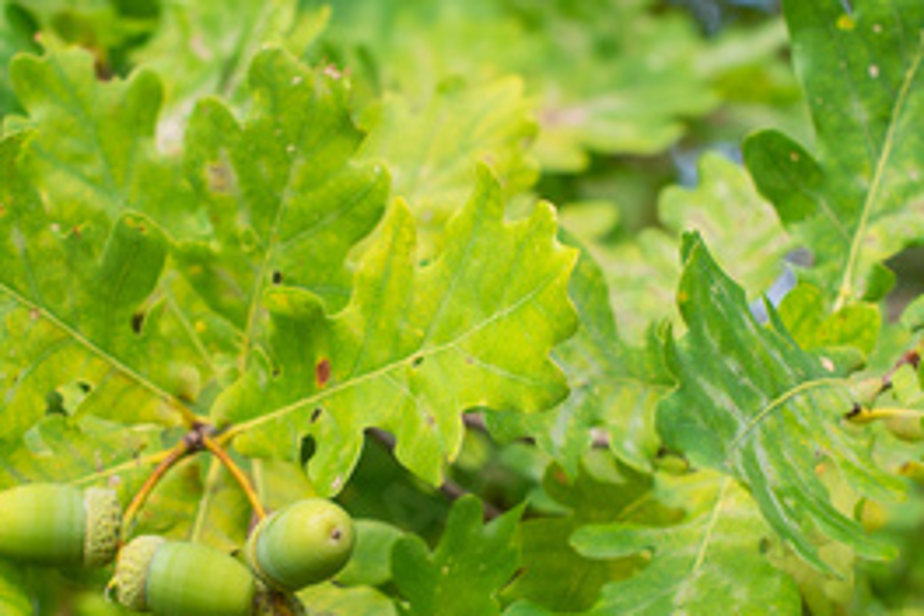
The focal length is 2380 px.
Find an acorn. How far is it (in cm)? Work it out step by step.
Location: (183, 582)
Edge pixels: (117, 565), (257, 603)
Size in the image = √((257 - 117)² + (603 - 565)²) = 145 px
Physical size ≈ 2.3 cm
Distance = focal length · physical size / size in the image = 2380 · 2.3 / 145 = 37.8 cm
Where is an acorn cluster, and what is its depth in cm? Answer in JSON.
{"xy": [218, 589], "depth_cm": 38.1}
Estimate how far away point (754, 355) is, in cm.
38.5
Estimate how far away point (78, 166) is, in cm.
43.6
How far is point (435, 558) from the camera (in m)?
0.403
